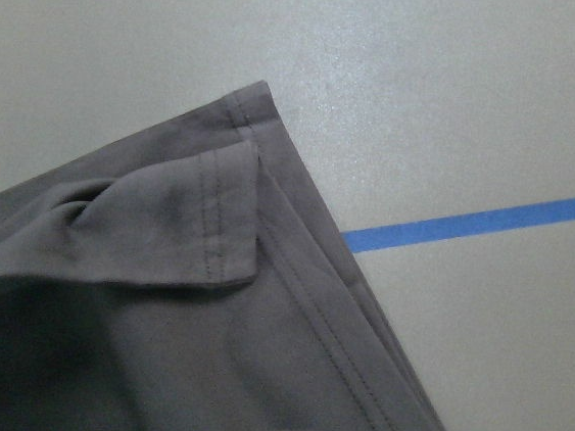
(1) Estimate how far from the lens the spot at 40,152 is. Answer in inches.
Solution: 8.6 inches
(2) Estimate how far from the lens the spot at 201,136 is. Answer in inches.
Solution: 8.8 inches
(3) Estimate how far from the lens the spot at 511,297 is. Answer in inches.
Solution: 8.0 inches
